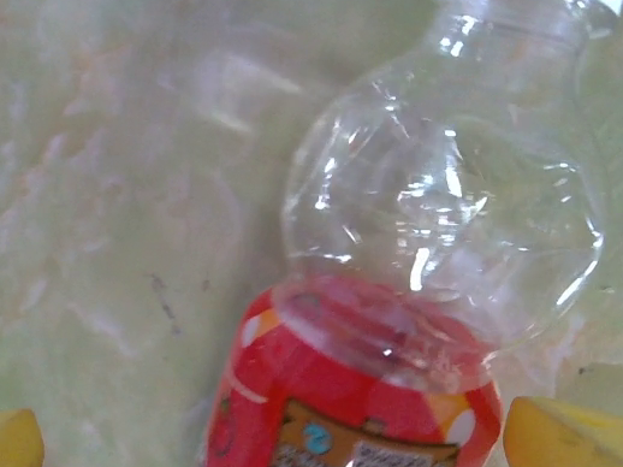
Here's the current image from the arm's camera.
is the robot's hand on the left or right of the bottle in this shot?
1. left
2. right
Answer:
1
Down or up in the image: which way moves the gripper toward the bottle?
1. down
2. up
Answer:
2
